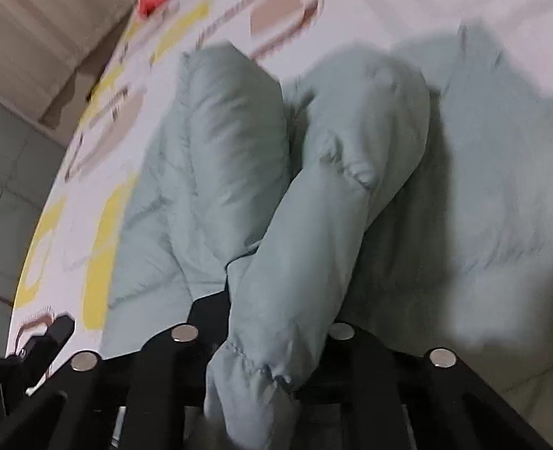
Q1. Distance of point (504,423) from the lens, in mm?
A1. Approximately 49 mm.

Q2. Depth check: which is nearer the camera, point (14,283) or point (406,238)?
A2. Point (406,238) sits closer.

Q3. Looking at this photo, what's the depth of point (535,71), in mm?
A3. Approximately 150 mm.

